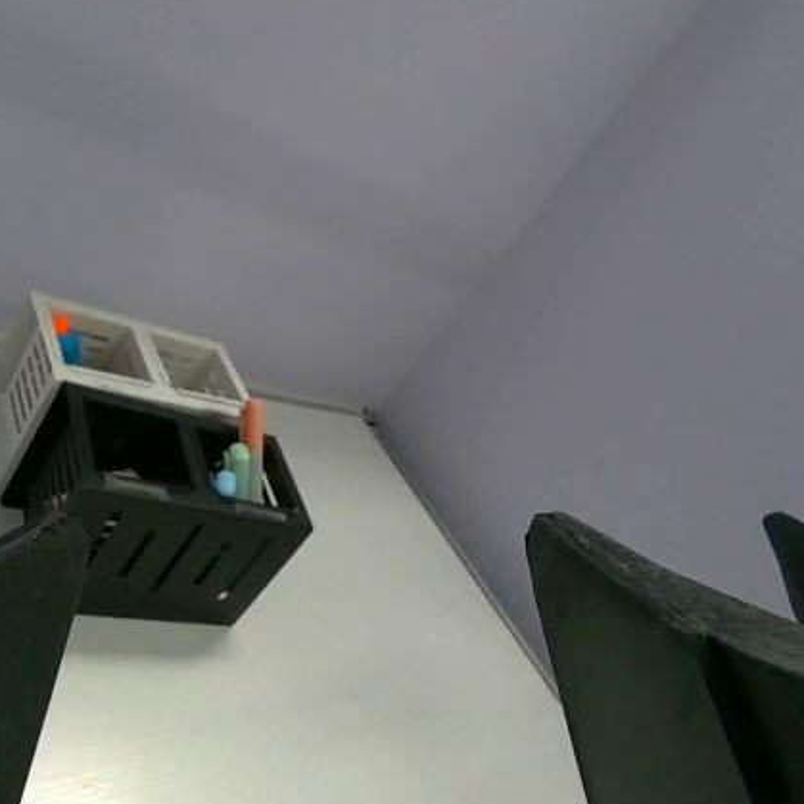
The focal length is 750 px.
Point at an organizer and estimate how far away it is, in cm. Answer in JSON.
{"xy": [181, 553], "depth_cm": 54.7}
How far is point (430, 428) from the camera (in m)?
1.088
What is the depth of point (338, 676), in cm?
66.7
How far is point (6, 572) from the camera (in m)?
0.117
